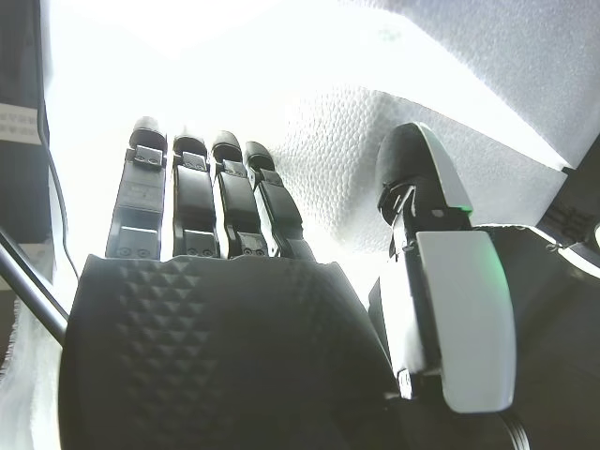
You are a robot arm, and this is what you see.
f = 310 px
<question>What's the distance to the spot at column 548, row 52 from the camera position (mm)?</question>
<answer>It's 216 millimetres away.</answer>
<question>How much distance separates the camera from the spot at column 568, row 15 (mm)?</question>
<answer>205 millimetres.</answer>
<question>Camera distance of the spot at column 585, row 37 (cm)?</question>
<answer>It's 23.1 centimetres away.</answer>
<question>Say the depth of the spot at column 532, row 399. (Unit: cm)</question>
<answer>90.0 centimetres from the camera.</answer>
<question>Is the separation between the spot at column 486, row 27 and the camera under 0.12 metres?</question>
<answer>No.</answer>
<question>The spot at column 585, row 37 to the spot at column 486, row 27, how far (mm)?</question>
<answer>Just about 140 millimetres.</answer>
